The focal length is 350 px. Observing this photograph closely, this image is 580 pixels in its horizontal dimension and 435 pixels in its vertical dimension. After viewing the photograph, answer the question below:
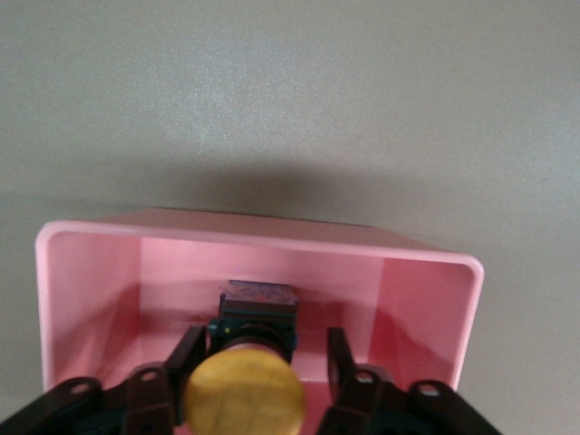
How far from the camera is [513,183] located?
189mm

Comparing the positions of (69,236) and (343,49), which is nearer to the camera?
(69,236)

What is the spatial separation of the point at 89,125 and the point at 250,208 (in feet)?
0.280

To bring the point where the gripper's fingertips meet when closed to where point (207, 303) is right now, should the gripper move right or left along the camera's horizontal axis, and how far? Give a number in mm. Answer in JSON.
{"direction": "left", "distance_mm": 34}

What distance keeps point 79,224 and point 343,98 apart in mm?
127

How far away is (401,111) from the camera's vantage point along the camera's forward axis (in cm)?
17.6

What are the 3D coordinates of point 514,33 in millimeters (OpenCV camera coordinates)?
(111, -93, 173)

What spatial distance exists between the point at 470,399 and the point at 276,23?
0.239 metres

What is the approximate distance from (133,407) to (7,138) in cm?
14.0

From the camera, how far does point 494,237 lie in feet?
0.637

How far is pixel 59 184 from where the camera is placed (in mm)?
167

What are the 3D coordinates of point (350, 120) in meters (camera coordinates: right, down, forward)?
(0.029, -0.049, 0.174)

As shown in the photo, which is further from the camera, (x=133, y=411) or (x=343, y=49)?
(x=343, y=49)

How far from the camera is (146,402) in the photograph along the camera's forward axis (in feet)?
0.335

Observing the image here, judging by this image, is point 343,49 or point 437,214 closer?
point 343,49

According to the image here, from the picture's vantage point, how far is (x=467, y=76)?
0.175m

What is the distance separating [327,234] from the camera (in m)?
0.140

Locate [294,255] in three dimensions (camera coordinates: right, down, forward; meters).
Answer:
(0.001, 0.019, 0.184)

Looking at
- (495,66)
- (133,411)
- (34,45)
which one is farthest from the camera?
(495,66)

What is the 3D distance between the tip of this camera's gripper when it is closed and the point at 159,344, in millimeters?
65

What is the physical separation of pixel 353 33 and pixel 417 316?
0.135 m

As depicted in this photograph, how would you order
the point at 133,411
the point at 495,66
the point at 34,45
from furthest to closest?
the point at 495,66
the point at 34,45
the point at 133,411

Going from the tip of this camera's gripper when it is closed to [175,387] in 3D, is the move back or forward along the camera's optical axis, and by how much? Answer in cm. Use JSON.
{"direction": "back", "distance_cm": 4.3}

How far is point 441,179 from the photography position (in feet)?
0.606

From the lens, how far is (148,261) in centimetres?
17.7

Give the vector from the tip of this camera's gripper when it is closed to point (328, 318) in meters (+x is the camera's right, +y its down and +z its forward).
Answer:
(0.031, -0.005, 0.029)

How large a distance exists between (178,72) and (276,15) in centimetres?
5.3
